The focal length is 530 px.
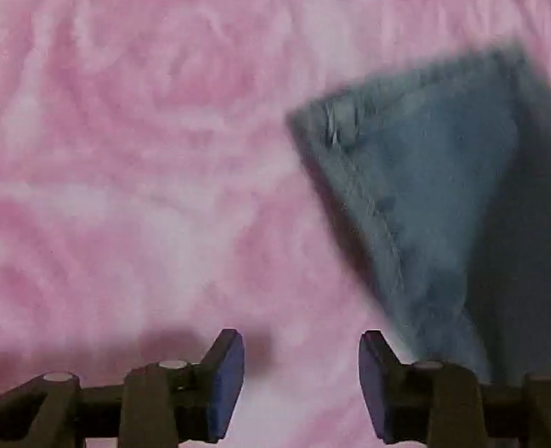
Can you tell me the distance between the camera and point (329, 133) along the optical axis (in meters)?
0.23

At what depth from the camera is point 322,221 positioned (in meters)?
0.22

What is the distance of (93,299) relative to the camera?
0.17m

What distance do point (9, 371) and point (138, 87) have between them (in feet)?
0.35

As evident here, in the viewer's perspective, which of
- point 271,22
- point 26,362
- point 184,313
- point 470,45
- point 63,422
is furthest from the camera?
point 470,45

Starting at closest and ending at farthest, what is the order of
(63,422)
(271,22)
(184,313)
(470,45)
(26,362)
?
(63,422) → (26,362) → (184,313) → (271,22) → (470,45)

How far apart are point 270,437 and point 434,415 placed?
13.4 cm

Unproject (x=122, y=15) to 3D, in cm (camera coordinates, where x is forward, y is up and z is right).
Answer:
(18.0, 7.6, -5.7)

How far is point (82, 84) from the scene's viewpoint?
0.17 metres

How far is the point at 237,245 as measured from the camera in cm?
20.1

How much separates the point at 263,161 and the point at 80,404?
0.446 ft

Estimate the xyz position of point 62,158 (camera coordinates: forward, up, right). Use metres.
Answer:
(0.166, 0.022, -0.071)

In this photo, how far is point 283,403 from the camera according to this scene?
0.680 feet

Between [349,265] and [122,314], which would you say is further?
[349,265]

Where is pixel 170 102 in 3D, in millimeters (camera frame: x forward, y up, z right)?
(190, 44, -39)

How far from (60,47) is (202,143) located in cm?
6.3

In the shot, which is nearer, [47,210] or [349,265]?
[47,210]

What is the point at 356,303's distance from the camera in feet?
0.76

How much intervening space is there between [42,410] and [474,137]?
241 millimetres

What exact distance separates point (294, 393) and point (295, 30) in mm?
154

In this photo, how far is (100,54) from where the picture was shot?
6.88 inches

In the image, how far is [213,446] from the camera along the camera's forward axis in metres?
0.19
